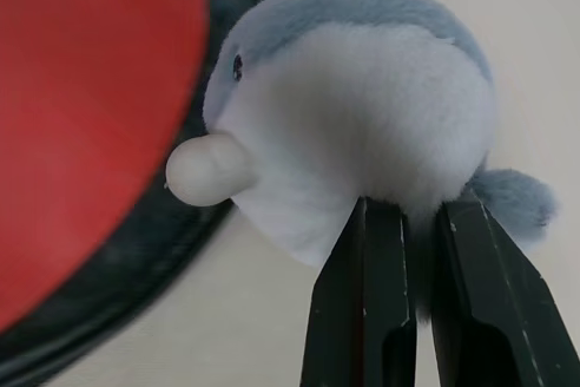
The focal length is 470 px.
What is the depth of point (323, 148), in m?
0.090
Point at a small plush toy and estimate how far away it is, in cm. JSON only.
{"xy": [355, 136], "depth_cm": 8.6}
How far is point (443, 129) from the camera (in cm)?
8.3
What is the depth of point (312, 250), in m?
0.104
